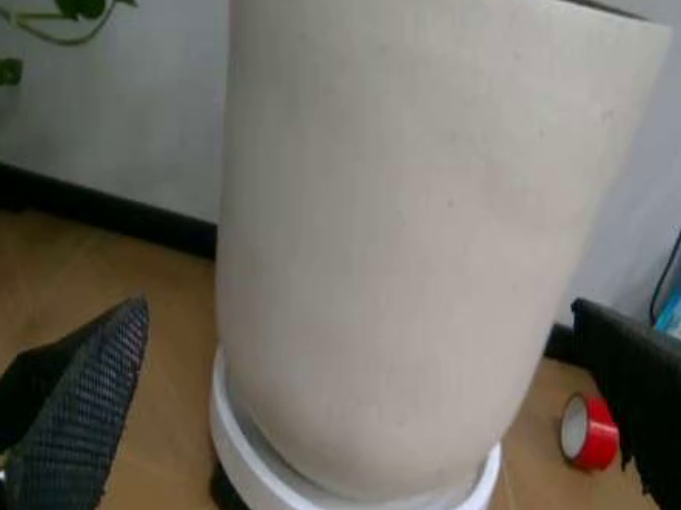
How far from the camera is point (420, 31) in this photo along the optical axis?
338 millimetres

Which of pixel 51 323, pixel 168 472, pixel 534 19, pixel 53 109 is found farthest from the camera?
pixel 53 109

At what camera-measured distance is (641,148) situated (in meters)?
0.90

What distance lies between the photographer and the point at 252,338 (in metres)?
0.48

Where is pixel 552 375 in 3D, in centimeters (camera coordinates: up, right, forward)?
(-17.9, 41.5, 99.6)

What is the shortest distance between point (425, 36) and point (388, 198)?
88 millimetres

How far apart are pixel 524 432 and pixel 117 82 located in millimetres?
877

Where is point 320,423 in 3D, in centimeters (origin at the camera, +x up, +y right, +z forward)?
(-12.0, -2.0, 46.6)

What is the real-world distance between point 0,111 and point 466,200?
1.00 m

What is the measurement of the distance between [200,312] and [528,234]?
64.8cm

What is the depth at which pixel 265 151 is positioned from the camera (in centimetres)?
42.0

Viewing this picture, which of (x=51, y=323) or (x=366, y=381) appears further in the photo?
(x=51, y=323)

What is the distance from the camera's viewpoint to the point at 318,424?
0.47 metres

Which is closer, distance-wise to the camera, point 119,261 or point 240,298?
point 240,298

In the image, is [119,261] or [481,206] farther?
[119,261]

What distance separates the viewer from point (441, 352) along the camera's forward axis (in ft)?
1.40

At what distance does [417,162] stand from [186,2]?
0.66 meters

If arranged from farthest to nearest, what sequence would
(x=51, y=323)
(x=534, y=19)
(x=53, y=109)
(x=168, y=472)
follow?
(x=53, y=109)
(x=51, y=323)
(x=168, y=472)
(x=534, y=19)

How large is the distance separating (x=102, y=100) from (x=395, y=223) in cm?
77.9

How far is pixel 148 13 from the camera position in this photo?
0.88m

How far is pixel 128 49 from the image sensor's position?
2.975 ft

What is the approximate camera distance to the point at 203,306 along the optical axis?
914 millimetres

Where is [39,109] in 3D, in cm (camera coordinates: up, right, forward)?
(21.7, -60.0, 95.9)
